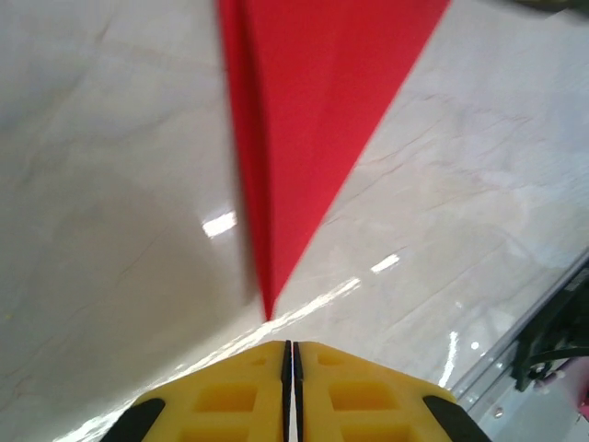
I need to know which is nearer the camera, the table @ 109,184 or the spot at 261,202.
The table @ 109,184 is nearer the lens.

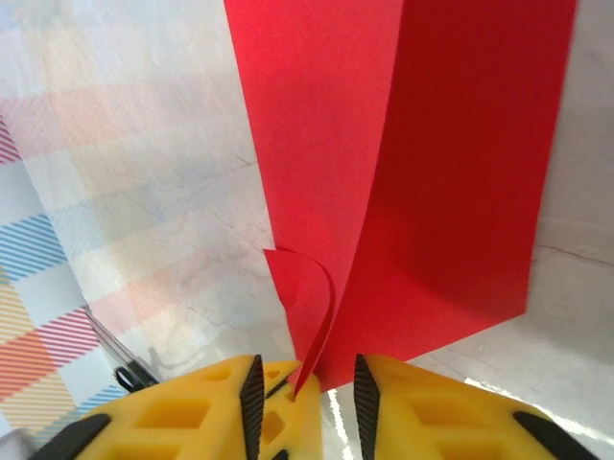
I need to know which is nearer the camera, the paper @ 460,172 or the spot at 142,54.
The paper @ 460,172 is nearer the lens.

